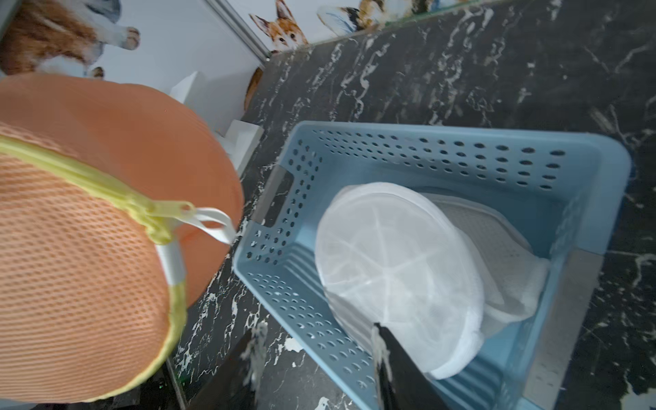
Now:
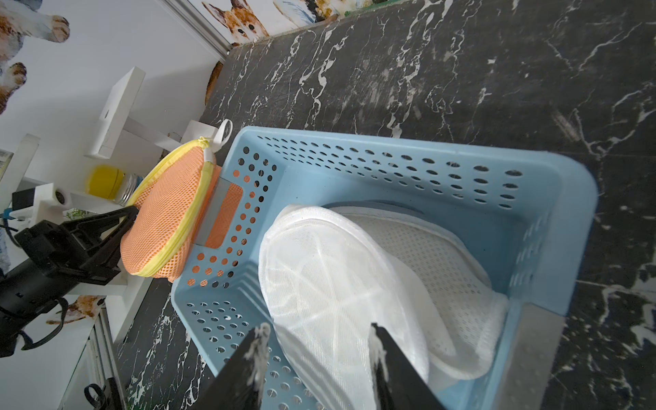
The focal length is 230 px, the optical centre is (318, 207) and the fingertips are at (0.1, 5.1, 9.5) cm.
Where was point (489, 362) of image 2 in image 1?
[534, 308]
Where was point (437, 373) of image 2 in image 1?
[489, 320]
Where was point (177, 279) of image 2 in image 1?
[238, 252]
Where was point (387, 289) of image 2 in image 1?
[446, 249]
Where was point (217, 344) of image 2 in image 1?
[278, 304]
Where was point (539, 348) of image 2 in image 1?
[578, 291]
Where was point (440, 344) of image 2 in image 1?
[490, 296]
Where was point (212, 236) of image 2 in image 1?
[267, 216]
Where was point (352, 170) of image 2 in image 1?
[399, 160]
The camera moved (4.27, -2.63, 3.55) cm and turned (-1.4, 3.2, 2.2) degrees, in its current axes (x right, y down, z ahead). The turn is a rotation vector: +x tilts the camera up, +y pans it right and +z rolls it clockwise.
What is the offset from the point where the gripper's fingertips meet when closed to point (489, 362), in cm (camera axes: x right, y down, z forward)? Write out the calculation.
Same point in image 1: (534, 308)
Lens distortion: small
With the camera's turn undone = (534, 308) rotated by (1.4, -3.2, -2.2) degrees = (512, 289)
Shift in y = 289 - 362 = -73 px
Pixels from centre = 289 - 207 = 82 px
Depth = (focal length × move down - pixels from centre × move ahead) / shift = (230 × (-2.63) - 82 × 3.55) / (-73) = (-604.9 - 291.1) / (-73) = -896 / (-73) = 12.3 cm
Right of the camera ≈ 9.2 cm
Down from the camera ≈ 7.7 cm
Offset = (right, down, depth) - fingertips = (9.2, 7.7, 12.3) - (0.1, 5.1, 9.5) = (9.1, 2.6, 2.8) cm
Between the fingers? no
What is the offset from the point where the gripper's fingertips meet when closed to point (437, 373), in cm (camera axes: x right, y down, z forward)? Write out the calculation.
Same point in image 1: (489, 320)
Lens distortion: small
With the camera's turn undone = (489, 320) rotated by (1.4, -3.2, -2.2) degrees = (472, 303)
Shift in y = 303 - 373 = -70 px
Pixels from centre = 303 - 207 = 96 px
Depth = (focal length × move down - pixels from centre × move ahead) / shift = (230 × (-2.63) - 96 × 3.55) / (-70) = (-604.9 - 340.8) / (-70) = -945.7 / (-70) = 13.5 cm
Right of the camera ≈ 7.0 cm
Down from the camera ≈ 9.1 cm
Offset = (right, down, depth) - fingertips = (7.0, 9.1, 13.5) - (0.1, 5.1, 9.5) = (6.9, 4.0, 4.0) cm
Between the fingers? no
